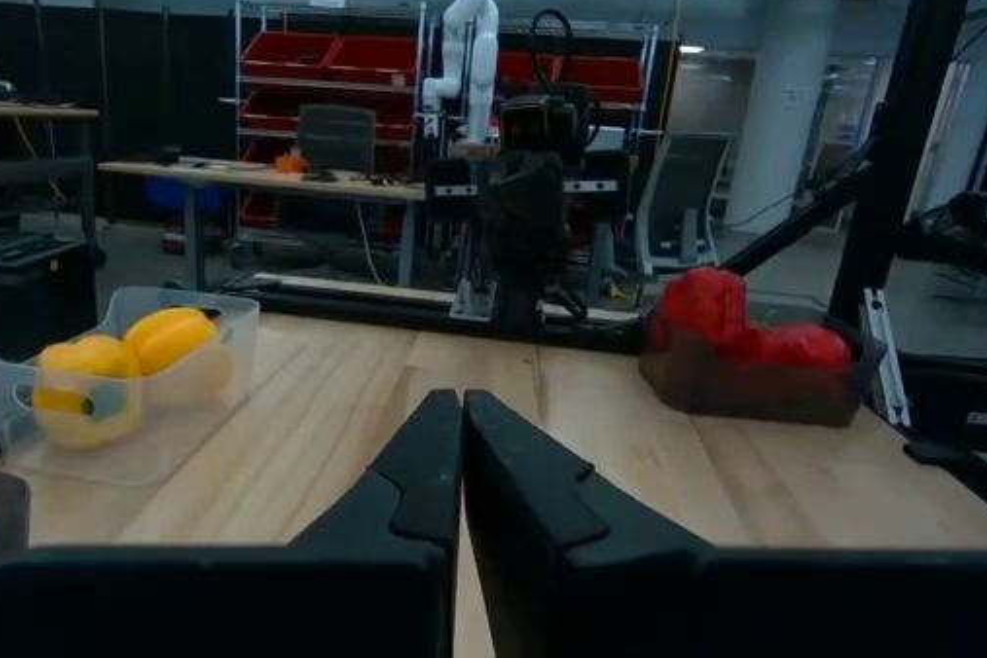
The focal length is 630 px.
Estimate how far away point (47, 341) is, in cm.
221.7
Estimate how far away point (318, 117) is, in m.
3.472
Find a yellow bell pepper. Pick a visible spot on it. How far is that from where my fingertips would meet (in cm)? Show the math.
Where the fingertips would meet: at (469, 424), depth ≈ 11.0 cm
Yellow bell pepper: at (88, 415), depth ≈ 42.5 cm
Forward = object depth − fingertip depth = 42.5 − 11.0 = 31.5 cm
Right of the fingertips ≈ -22.9 cm
Down from the fingertips ≈ 5.0 cm
Straight-line distance = √(forward² + right² + down²) = √(31.5² + (-22.9)² + 5.0²) = 39.3 cm
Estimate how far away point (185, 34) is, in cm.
396.1
